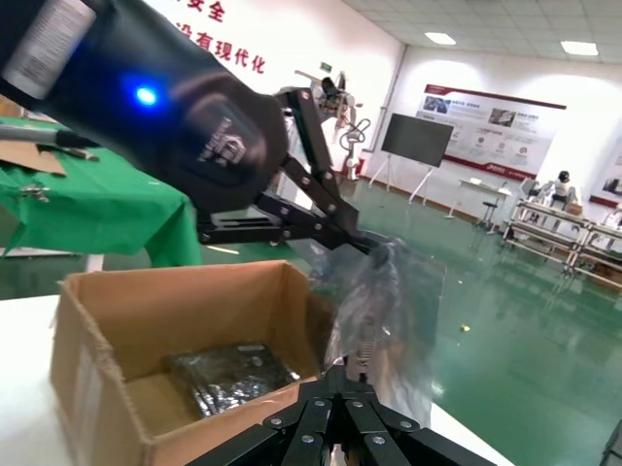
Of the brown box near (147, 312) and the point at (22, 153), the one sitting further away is the point at (22, 153).
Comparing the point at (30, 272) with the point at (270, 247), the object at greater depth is the point at (270, 247).
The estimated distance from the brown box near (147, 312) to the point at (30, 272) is 2.06 m.
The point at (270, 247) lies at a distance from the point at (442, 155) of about 4.90 m.
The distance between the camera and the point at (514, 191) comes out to 6.69 m.
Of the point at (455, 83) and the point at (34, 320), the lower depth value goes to the point at (34, 320).
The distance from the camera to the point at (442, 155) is 7.02 m.
